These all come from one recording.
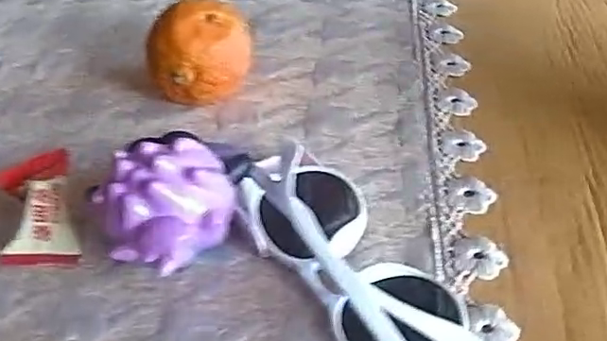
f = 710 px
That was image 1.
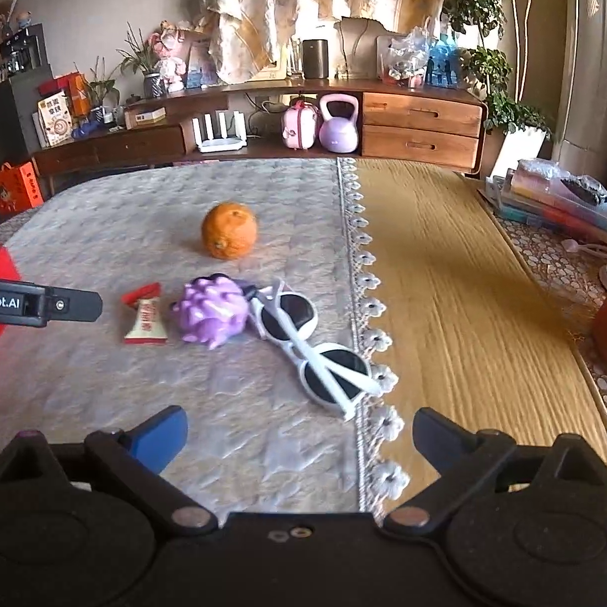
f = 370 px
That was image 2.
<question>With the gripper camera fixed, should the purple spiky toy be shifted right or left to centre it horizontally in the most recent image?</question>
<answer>right</answer>
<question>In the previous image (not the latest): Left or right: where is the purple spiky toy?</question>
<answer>left</answer>
